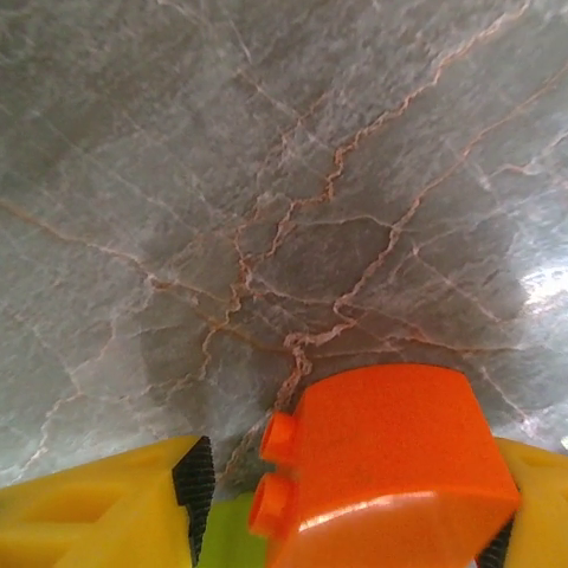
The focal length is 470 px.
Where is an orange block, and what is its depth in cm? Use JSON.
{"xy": [392, 478], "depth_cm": 6.7}
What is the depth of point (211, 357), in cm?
9.2
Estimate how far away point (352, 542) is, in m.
0.069
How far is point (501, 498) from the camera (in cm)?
6.7
